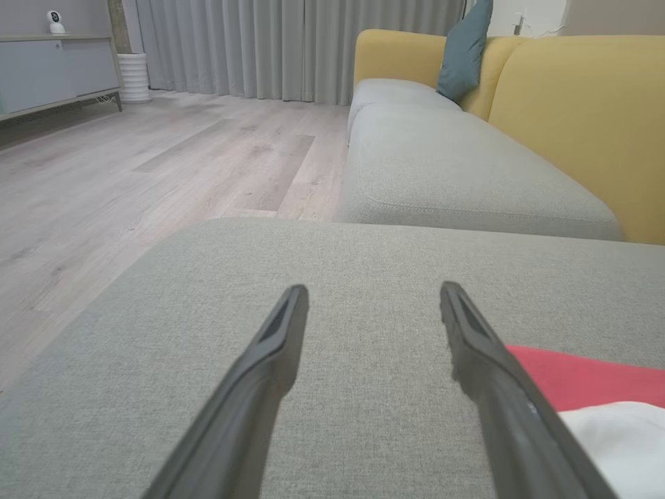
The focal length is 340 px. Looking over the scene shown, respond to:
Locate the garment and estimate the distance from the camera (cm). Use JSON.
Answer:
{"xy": [621, 384], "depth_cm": 20.9}

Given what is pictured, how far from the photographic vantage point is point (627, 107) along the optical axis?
66.9 cm

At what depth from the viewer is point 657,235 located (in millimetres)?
574

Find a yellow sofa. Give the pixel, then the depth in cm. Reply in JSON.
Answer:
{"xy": [656, 125], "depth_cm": 59.1}

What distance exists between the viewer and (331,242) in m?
0.41

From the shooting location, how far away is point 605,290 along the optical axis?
31.6 cm

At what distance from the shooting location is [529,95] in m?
1.12

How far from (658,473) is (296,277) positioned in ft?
0.98

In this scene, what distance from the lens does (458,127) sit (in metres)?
1.09

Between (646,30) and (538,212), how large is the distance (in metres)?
0.95

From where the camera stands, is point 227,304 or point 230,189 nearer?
point 227,304

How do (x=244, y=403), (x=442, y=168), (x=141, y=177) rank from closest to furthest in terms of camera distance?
(x=244, y=403) → (x=442, y=168) → (x=141, y=177)

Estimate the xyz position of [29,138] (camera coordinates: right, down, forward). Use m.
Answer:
(-1.672, -0.615, 2.018)

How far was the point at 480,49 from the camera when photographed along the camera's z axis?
1.58m

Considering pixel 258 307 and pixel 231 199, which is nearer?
pixel 258 307

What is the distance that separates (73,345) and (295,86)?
12.195ft

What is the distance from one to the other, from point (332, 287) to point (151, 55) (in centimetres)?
414.8

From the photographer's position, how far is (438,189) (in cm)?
64.1

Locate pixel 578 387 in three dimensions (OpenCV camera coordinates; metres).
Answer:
(0.171, 0.097, 0.211)
